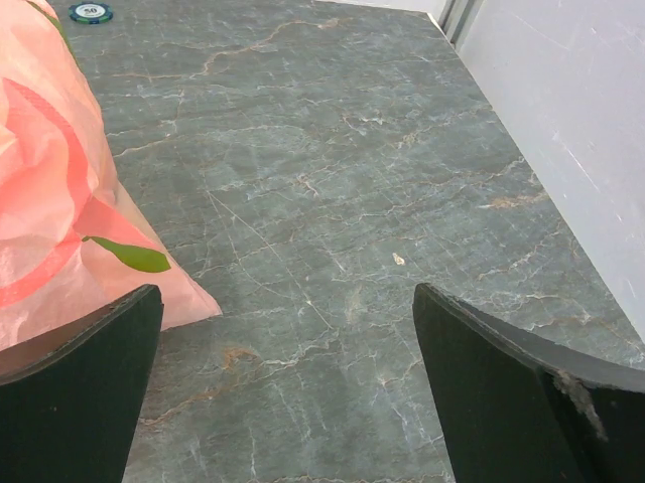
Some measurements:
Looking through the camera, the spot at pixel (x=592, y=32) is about 15 in away.
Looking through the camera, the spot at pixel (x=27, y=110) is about 5 in away.
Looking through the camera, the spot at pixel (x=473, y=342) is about 4 in away.
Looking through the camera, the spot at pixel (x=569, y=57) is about 16 in away.
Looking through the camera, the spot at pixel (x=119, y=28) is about 16 in away.
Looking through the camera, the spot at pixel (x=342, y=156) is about 14 in away.
